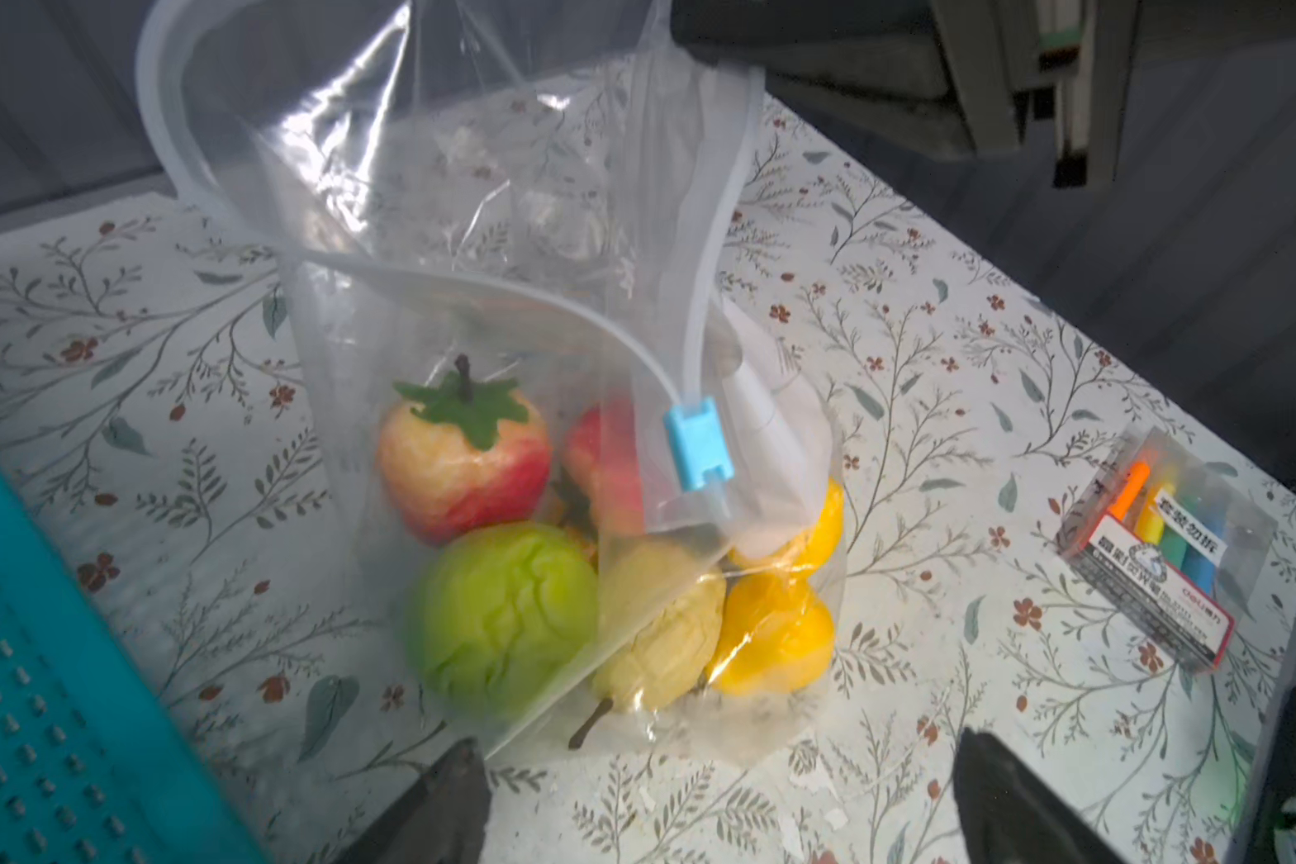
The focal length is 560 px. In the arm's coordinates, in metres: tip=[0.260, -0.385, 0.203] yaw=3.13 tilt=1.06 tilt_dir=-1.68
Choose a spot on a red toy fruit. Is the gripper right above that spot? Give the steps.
Red toy fruit: pixel (466, 443)
Going straight down, the gripper lands at: (642, 819)
Error right in the image ≈ -0.080 m
Error up in the image ≈ 0.107 m
Image right, in the arm's axes = (cos(yaw), sin(yaw)) = (cos(3.13), sin(3.13)) = (-1.000, 0.012)
Image up, in the arm's axes = (-sin(yaw), cos(yaw)) = (-0.012, -1.000)
Move = error right * image right + error up * image up = -0.080 * (-1.000, 0.012) + 0.107 * (-0.012, -1.000) = (0.079, -0.108) m
New position = tip + move = (0.260, -0.385) + (0.079, -0.108) = (0.339, -0.493) m
Distance to move = sqrt(0.079^2 + (-0.108)^2) = 0.134 m
Lined up (within 0.02 m)? 0.134 >= 0.02, so no
